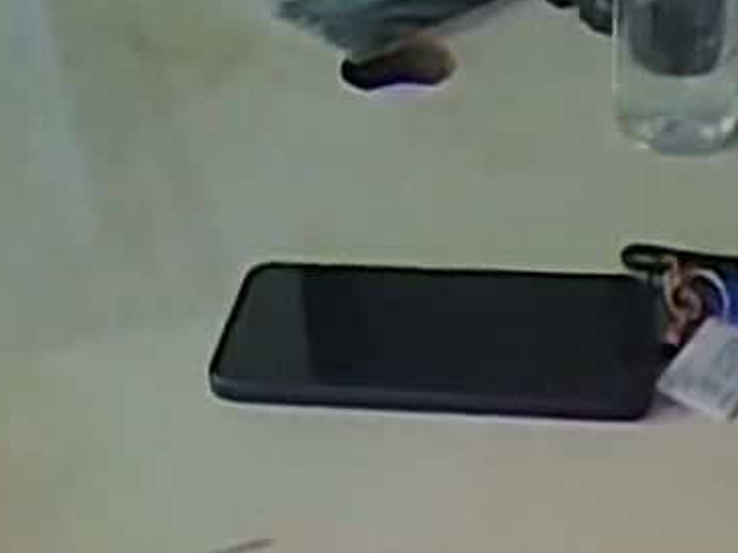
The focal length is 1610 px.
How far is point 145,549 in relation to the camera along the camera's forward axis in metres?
0.549

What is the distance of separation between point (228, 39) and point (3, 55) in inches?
4.52

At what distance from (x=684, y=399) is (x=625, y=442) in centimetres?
3.2

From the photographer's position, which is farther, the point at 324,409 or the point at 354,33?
the point at 354,33

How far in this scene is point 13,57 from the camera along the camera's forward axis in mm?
814

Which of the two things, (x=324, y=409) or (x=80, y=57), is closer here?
(x=324, y=409)

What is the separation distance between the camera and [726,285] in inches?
24.81

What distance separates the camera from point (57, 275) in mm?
680

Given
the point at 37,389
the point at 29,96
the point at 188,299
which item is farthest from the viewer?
the point at 29,96

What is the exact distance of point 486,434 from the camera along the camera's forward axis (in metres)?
0.585

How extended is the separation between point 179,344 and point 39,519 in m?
0.106

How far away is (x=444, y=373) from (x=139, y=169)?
0.696 ft

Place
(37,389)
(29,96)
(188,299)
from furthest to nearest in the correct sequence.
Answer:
(29,96)
(188,299)
(37,389)

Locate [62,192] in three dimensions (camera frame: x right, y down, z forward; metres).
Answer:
(-0.138, -0.038, 0.726)

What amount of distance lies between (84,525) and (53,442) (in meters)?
0.054

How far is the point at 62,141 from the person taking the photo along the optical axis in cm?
76.8

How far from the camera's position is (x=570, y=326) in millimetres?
644

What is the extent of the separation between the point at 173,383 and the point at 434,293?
11.3cm

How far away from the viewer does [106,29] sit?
2.831ft

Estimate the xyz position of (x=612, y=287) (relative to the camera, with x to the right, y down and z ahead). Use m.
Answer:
(0.097, 0.004, 0.637)

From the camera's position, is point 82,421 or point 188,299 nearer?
point 82,421

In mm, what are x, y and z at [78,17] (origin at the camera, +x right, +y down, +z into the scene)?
(-159, -142, 883)

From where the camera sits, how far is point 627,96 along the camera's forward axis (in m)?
0.765
